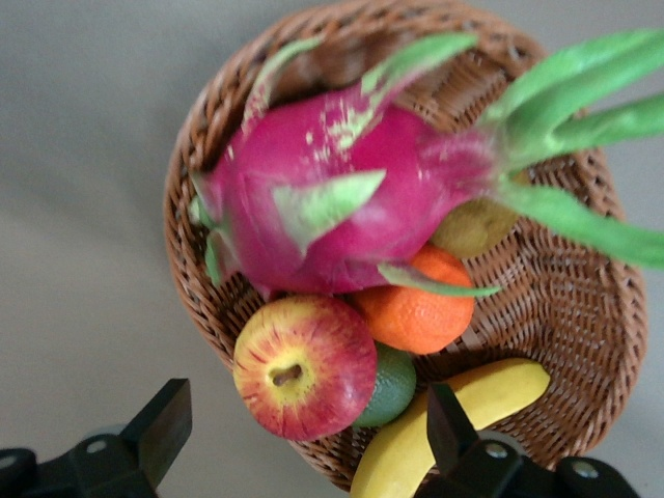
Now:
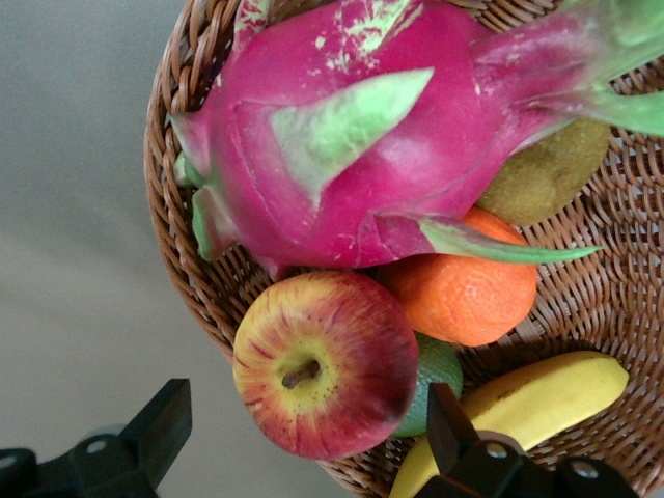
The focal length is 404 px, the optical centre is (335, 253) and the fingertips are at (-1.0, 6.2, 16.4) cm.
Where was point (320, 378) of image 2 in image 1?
[301, 378]
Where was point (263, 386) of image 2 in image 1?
[257, 384]
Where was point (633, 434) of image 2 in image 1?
[552, 425]
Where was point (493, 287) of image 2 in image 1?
[437, 309]
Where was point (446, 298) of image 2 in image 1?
[400, 317]
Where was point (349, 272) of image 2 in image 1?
[325, 297]
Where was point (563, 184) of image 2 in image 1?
[493, 229]
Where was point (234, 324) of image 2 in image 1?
[230, 333]
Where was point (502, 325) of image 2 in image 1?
[445, 337]
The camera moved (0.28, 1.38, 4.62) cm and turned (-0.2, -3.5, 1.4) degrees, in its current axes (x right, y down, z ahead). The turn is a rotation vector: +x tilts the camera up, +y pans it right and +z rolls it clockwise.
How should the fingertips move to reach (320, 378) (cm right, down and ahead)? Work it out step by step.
Same point in image 1: (301, 378)
Lens distortion: small
With the camera's turn undone = (301, 378) rotated by (0.2, 3.5, -1.4) degrees = (329, 377)
Parallax in x = 329 - 320 = 9 px, too small to triangulate
Estimated depth ~ 14.5 cm
Right of the camera = (x - centre x) * depth / focal length = (320 - 335) * 14.5 / 404 = -0.5 cm
Down from the camera = (y - centre y) * depth / focal length = (378 - 253) * 14.5 / 404 = 4.5 cm
Offset = (right, down, depth) - fingertips = (-0.5, 4.5, 14.5) - (-1.0, 6.2, 16.4) = (0.5, -1.7, -1.9) cm
If I closed now, would that point be between the fingertips? no
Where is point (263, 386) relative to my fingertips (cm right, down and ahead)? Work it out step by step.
Same point in image 1: (257, 384)
Lens distortion: small
With the camera's turn undone = (257, 384) rotated by (0.2, 3.5, -1.4) degrees = (286, 383)
Parallax in x = 286 - 263 = 23 px
Pixels from centre = 286 - 335 = -49 px
Depth = (focal length * move right - pixels from centre * move ahead) / parallax = (404 * 0.28 - (-49) * 4.62) / 23 = (113.12 - (-226.38)) / 23 = 339.5 / 23 = 14.8 cm
Right of the camera = (x - centre x) * depth / focal length = (263 - 335) * 14.8 / 404 = -2.6 cm
Down from the camera = (y - centre y) * depth / focal length = (386 - 253) * 14.8 / 404 = 4.9 cm
Offset = (right, down, depth) - fingertips = (-2.6, 4.9, 14.8) - (-1.0, 6.2, 16.4) = (-1.6, -1.3, -1.6) cm
If I closed now, would that point be between the fingertips? maybe
